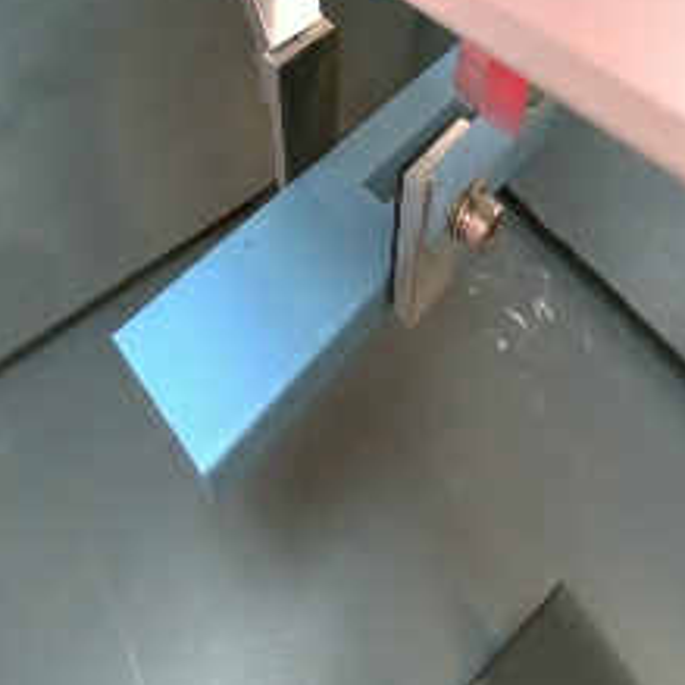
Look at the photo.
As seen in the photo, which lies farther from the camera: point (367, 323) or point (92, 170)?
=> point (92, 170)
Give me the depth of point (639, 204).
=> 24 centimetres
What's the straight distance from point (92, 170) over to point (317, 430)?
=> 15 centimetres
Let me check the distance from point (639, 204) to point (552, 270).
=> 5 centimetres
